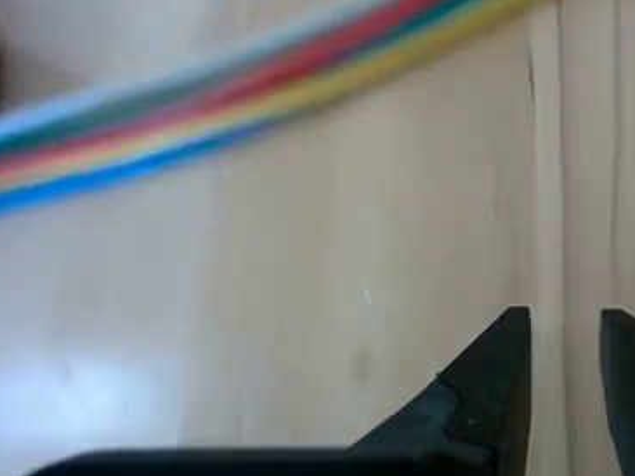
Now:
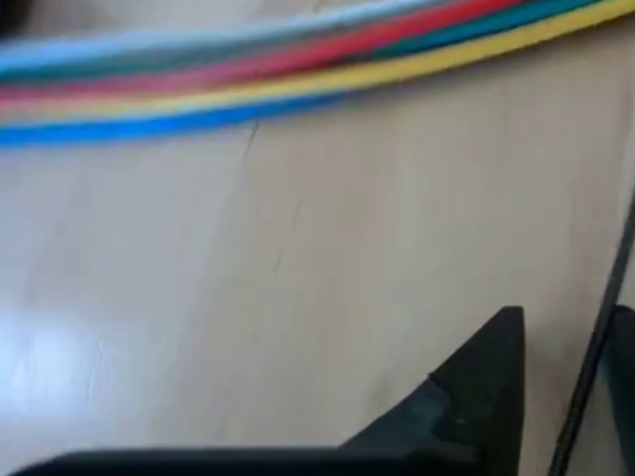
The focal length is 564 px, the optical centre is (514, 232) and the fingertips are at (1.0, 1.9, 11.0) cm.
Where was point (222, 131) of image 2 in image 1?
[191, 164]
